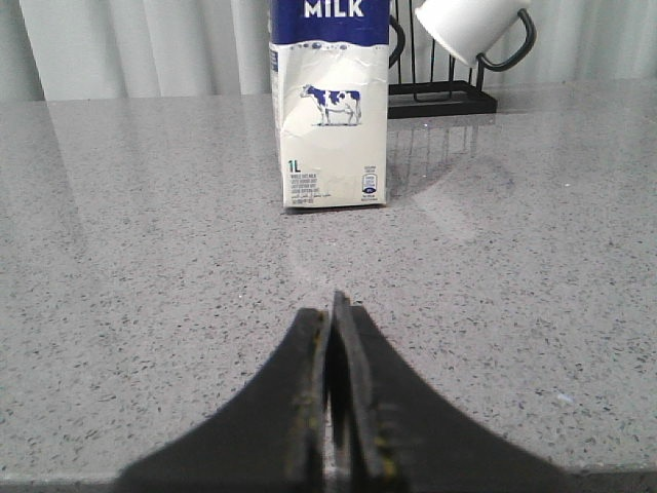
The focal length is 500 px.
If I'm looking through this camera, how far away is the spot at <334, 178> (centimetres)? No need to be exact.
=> 35 centimetres
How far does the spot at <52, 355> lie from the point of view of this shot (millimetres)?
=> 232 millimetres
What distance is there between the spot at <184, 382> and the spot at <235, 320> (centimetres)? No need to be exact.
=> 4 centimetres
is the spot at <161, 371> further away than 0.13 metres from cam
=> yes
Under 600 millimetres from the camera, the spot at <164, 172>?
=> yes
